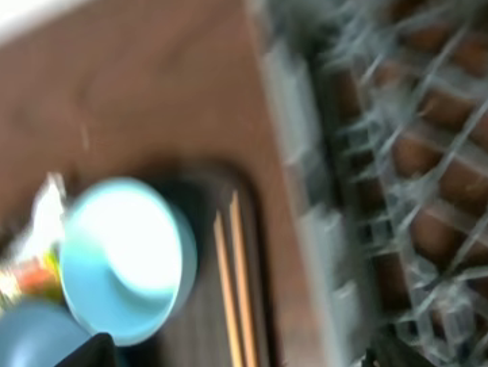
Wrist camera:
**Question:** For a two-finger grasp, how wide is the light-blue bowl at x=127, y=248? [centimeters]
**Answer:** Just about 11.8 cm.

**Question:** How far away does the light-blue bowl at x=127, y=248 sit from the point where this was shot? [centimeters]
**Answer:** About 38.7 cm from the camera.

